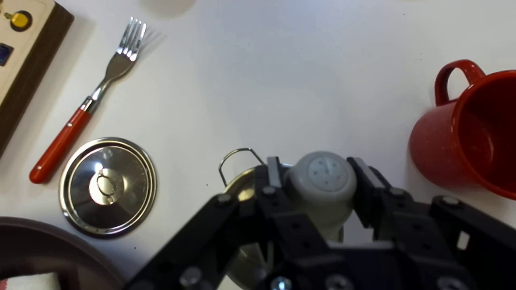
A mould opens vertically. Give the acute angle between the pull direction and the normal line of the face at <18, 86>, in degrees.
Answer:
86
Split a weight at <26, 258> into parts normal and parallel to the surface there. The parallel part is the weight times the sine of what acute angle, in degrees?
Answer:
34
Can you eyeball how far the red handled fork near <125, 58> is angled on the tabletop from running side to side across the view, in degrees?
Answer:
63
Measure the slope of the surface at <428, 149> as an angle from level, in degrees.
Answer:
84
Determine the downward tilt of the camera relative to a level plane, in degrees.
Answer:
82
